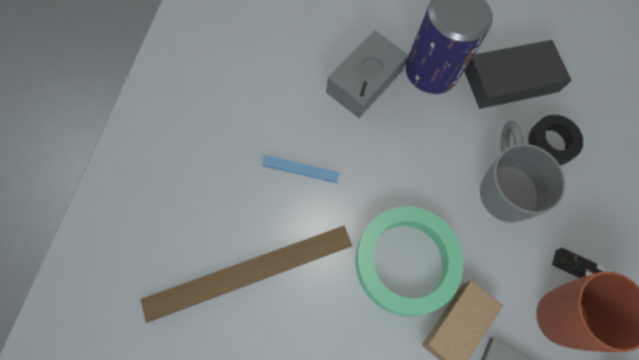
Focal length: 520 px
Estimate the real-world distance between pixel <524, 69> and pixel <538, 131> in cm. 7.5 centimetres
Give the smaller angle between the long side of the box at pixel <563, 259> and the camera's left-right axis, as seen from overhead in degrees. 25 deg
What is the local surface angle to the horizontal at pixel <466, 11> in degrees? 0 deg
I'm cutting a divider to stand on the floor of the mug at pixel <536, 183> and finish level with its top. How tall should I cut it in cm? 5.1 centimetres
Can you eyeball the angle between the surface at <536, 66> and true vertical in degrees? 90 deg
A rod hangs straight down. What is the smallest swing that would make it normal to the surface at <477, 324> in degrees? 0 deg
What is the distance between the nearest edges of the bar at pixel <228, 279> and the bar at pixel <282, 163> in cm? 4.7 centimetres
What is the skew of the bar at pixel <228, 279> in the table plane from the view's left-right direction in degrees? 20 deg
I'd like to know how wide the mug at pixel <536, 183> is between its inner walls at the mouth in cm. 6.9 centimetres
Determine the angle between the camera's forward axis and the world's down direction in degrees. 18 deg
